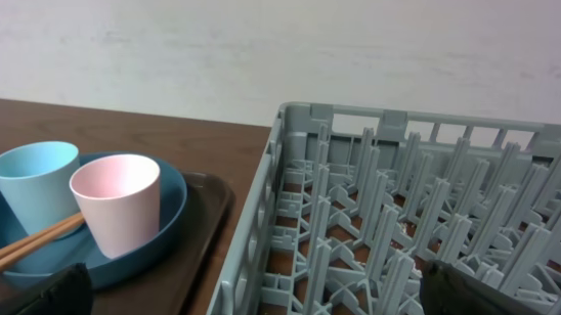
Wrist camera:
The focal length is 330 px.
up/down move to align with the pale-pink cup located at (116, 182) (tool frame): Down: 3.0 inches.
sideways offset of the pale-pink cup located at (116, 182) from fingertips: Left: 5.2 inches.
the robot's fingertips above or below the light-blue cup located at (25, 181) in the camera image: Below.
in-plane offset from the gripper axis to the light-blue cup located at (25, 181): Left: 7.7 inches and down: 2.2 inches.
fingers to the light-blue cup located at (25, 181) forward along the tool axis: 7.2 inches.
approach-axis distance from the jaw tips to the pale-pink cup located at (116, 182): 8.5 inches.
